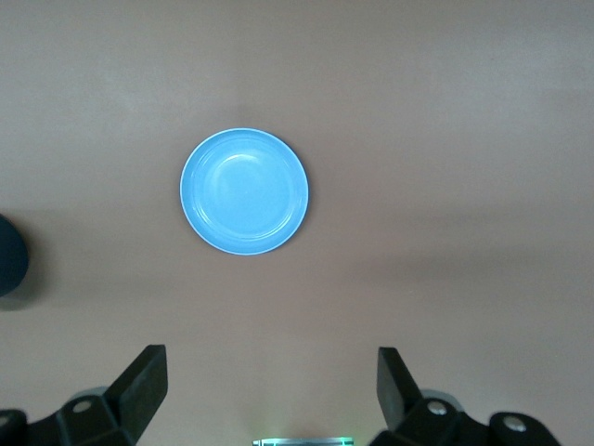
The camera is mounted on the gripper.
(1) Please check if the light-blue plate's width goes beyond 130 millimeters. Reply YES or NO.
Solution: YES
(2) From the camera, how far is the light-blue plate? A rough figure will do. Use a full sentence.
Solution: Seen from the camera, the light-blue plate lies at a depth of 571 millimeters.
